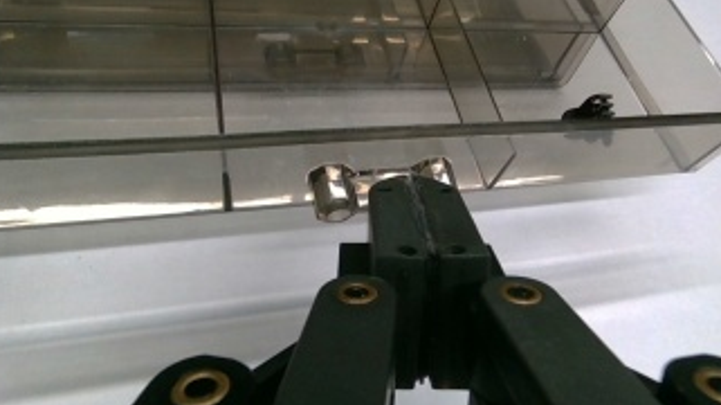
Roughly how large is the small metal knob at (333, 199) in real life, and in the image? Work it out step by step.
Physical size ≈ 1.1 cm
Edges: (333, 165), (333, 221)
Size in pixels = 221 - 165 = 56 px
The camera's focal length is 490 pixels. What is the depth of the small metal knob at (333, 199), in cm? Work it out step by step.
Depth = focal length · physical size / size in pixels = 490 · 1.1 / 56 = 9.6 cm
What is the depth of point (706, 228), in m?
0.185
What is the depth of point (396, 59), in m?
0.185
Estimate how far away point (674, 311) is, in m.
0.161
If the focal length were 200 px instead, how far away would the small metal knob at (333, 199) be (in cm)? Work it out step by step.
Depth = focal length · physical size / size in pixels = 200 · 1.1 / 56 = 3.9 cm
